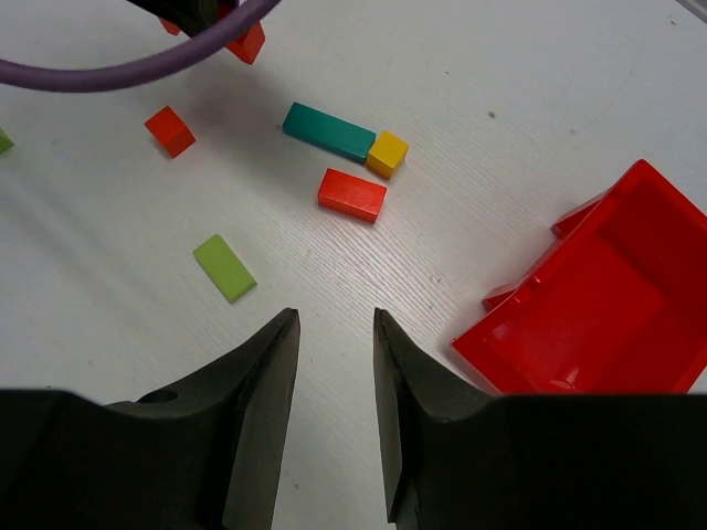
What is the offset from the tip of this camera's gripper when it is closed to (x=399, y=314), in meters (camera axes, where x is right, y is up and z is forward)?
(0.043, -0.017, 0.197)

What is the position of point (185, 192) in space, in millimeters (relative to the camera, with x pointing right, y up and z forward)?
(-140, 66, 358)

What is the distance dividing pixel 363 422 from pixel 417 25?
0.350 metres

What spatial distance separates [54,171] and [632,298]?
1.611 feet

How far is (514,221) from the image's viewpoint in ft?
1.192

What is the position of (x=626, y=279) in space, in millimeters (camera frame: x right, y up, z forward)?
(227, -7, 356)

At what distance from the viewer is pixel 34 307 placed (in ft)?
1.104

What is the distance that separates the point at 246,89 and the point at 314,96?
0.059 metres

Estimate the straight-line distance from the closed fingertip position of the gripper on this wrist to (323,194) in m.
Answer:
0.204

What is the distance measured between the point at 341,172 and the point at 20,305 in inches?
10.78

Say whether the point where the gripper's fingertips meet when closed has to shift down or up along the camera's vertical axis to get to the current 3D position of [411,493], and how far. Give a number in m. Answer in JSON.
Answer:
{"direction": "down", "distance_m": 0.019}

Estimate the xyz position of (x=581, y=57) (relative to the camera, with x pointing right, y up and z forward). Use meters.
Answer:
(0.209, 0.196, 0.393)

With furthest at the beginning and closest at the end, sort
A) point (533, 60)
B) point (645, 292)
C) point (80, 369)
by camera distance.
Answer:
point (533, 60) → point (645, 292) → point (80, 369)

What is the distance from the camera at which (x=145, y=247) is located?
348 millimetres

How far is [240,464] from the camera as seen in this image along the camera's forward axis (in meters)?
0.076

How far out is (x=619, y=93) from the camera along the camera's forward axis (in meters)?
0.388

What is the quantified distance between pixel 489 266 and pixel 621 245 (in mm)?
107

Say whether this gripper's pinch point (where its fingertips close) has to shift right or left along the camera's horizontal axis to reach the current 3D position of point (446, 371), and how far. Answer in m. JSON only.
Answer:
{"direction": "right", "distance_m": 0.027}

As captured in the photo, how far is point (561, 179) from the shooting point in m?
0.371

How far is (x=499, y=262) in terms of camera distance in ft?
1.170

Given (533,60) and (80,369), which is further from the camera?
(533,60)

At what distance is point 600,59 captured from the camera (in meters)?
0.393

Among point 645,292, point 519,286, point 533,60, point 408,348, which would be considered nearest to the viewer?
point 408,348

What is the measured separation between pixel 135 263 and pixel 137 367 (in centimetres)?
8.2

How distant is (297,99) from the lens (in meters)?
0.376

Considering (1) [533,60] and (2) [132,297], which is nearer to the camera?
(2) [132,297]
